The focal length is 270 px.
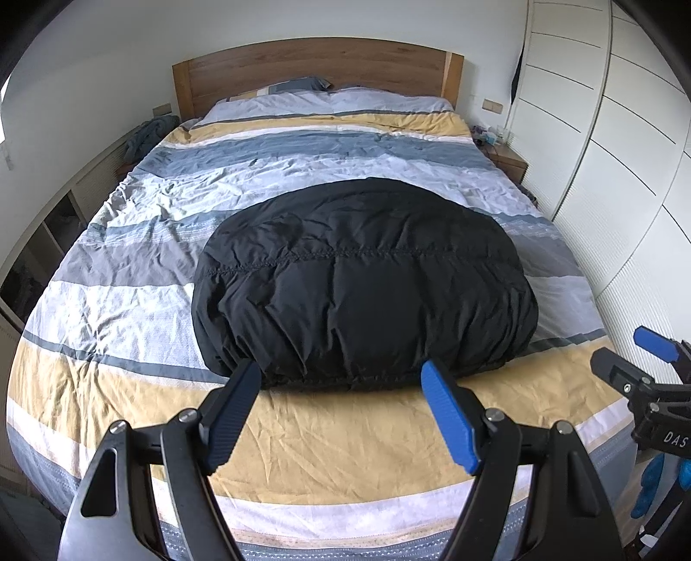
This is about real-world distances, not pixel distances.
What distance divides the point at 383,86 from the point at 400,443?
178.3 centimetres

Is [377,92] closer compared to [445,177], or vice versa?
[445,177]

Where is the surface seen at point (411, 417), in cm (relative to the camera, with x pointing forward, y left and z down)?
(34.3, -9.9, 18.3)

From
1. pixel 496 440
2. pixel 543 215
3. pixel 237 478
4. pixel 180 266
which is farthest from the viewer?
pixel 543 215

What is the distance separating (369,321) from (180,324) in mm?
348

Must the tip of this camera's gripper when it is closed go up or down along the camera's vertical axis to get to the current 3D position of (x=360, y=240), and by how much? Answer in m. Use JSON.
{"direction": "up", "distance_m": 0.105}

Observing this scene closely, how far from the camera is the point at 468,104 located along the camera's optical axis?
1384 mm

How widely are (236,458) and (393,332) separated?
277 mm

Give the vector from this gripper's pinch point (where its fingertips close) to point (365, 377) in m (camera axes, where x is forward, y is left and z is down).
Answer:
(0.189, -0.029, 0.074)

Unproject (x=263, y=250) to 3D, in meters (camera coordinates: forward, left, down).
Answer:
(0.378, 0.118, -0.059)

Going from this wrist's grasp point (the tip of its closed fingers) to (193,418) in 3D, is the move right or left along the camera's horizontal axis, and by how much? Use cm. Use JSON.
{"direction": "left", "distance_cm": 4.9}

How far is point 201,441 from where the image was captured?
64 mm

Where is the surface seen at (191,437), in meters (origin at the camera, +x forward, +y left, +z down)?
(0.064, 0.047, 0.046)

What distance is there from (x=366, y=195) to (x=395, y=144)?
29.47 inches

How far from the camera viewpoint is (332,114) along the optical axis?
45.58 inches

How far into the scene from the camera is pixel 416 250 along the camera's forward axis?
36.2cm

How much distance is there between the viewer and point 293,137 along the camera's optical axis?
3.249 ft

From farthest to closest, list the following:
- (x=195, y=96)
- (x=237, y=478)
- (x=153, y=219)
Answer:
1. (x=195, y=96)
2. (x=153, y=219)
3. (x=237, y=478)

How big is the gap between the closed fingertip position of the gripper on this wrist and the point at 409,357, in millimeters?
202

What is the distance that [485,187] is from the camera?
2.633 ft

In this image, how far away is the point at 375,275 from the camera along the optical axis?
1.082 feet

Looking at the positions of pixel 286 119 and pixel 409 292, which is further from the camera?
pixel 286 119

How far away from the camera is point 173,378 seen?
35.5 cm

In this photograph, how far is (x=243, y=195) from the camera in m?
0.69

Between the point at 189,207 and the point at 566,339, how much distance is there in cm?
104.5

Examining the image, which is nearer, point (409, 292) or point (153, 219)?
point (409, 292)

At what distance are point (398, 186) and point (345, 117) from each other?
990mm
